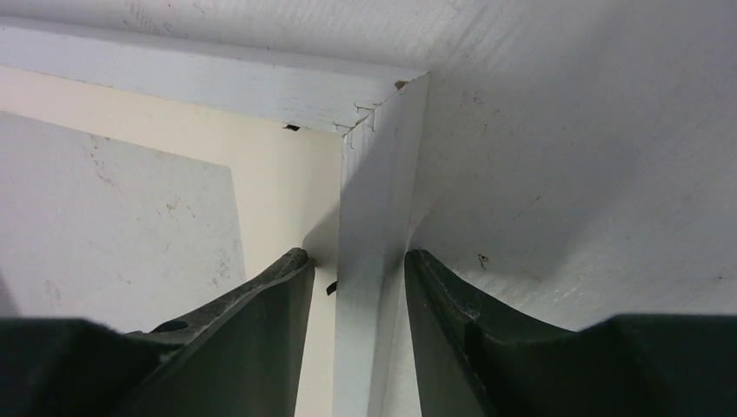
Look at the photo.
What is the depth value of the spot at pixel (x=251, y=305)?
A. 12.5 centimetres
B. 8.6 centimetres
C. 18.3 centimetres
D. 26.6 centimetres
B
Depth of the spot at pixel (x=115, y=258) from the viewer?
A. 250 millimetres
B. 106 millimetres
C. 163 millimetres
A
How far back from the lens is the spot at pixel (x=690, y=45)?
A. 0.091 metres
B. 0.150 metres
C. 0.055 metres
A
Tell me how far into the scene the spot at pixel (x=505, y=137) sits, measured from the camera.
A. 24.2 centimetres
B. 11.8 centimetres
B
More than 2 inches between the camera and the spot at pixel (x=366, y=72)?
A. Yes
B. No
A
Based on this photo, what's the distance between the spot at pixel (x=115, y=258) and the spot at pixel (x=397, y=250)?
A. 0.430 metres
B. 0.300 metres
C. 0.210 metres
C
